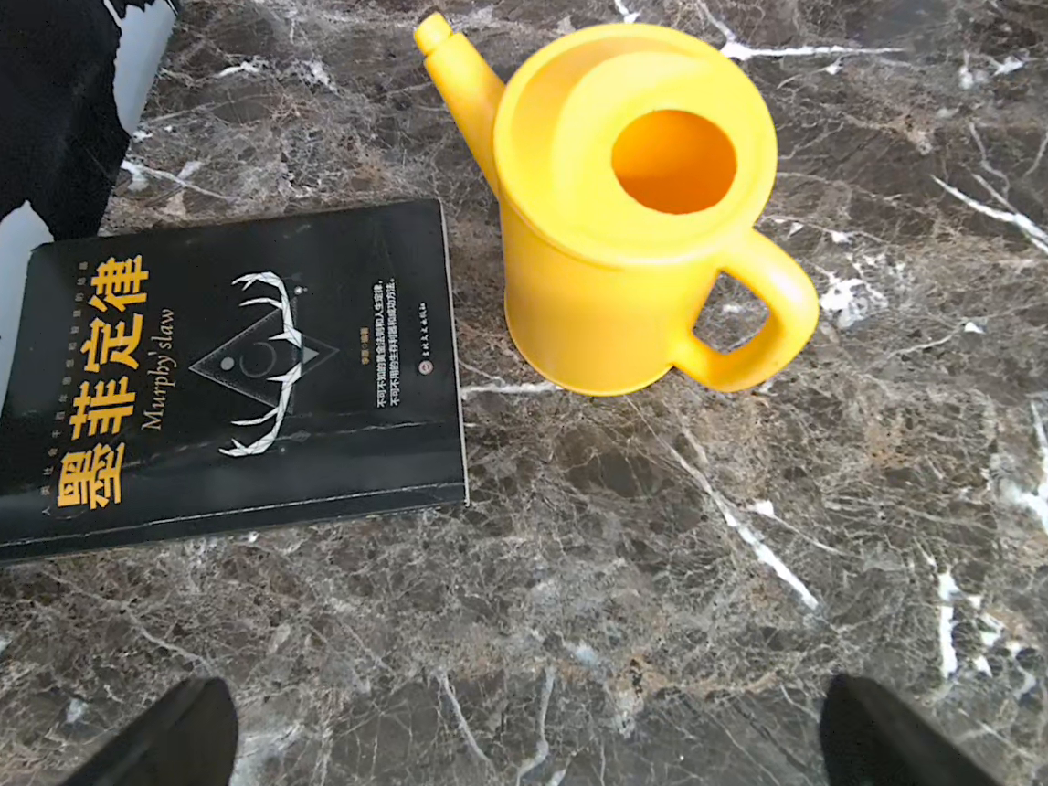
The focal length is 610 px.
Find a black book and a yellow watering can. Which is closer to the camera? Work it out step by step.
Black book: at (238, 378), depth ≈ 28.5 cm
Yellow watering can: at (621, 146), depth ≈ 20.9 cm
Comparison: 20.9 < 28.5
Closer to the camera: yellow watering can
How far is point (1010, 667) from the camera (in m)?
0.25
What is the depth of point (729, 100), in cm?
20.9
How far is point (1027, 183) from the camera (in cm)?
33.4
